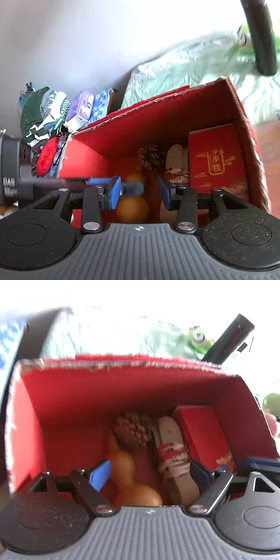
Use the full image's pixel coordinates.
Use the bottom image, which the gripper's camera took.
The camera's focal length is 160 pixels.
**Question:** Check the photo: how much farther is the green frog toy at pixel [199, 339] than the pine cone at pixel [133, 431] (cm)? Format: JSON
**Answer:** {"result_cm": 20.7}

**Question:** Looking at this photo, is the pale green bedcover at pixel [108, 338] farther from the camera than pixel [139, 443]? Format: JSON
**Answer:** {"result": true}

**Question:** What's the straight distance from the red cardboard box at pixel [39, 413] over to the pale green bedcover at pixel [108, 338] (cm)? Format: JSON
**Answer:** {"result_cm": 26.4}

